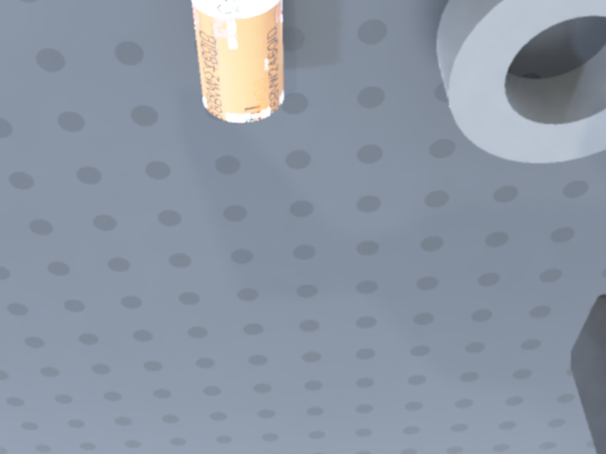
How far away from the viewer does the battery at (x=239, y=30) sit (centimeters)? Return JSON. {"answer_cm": 18.7}
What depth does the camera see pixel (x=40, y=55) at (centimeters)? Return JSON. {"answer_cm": 21.3}
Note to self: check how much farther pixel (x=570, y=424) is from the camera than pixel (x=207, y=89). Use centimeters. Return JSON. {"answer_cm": 16.8}
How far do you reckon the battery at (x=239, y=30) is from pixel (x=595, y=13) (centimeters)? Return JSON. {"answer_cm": 8.1}
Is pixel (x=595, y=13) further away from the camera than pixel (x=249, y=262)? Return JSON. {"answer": false}
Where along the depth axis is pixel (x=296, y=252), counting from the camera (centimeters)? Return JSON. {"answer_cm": 27.7}
